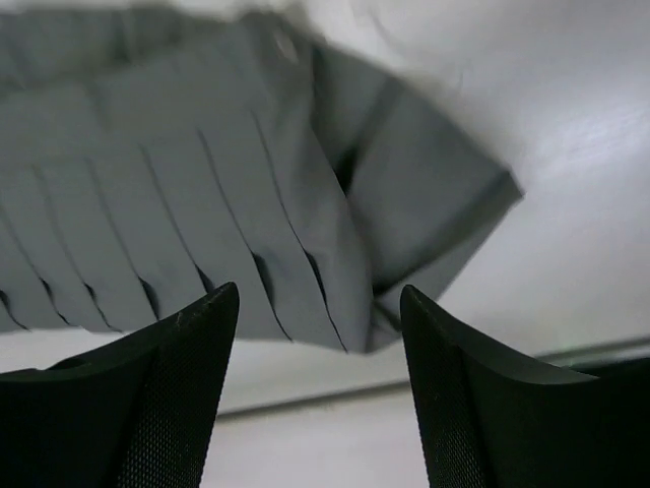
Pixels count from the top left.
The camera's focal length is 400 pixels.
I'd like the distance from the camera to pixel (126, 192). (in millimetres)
Estimated at 252 millimetres.

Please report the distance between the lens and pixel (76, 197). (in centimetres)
It's 26.1 centimetres away.

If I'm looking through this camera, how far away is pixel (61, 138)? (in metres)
I'd say 0.237 metres.

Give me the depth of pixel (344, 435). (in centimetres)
38.4 centimetres, roughly.

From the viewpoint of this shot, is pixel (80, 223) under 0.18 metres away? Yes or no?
no

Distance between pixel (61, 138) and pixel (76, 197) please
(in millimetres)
Around 41 millimetres, point to point.

